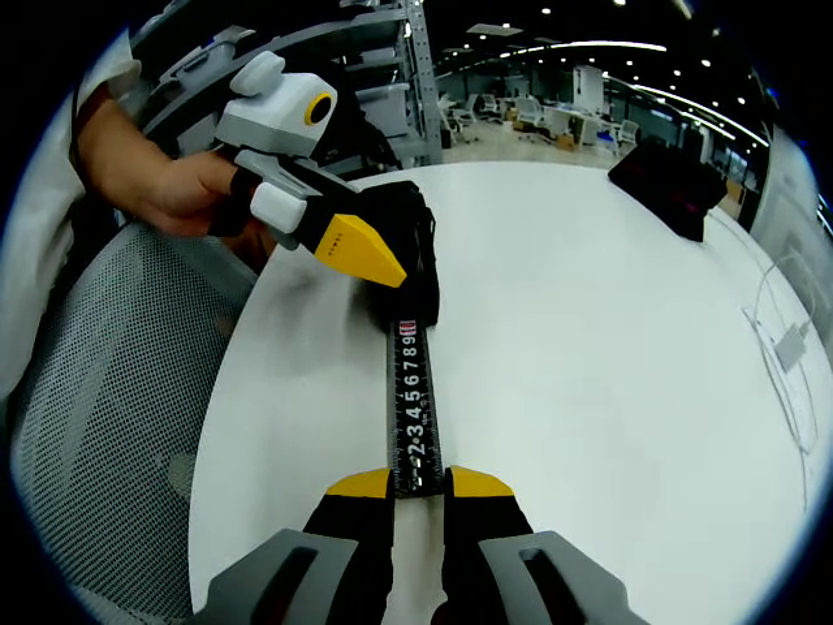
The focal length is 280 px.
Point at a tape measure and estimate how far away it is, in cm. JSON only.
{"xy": [414, 435], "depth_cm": 11.8}
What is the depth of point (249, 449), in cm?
14.1
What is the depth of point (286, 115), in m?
0.12
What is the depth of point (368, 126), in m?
0.73
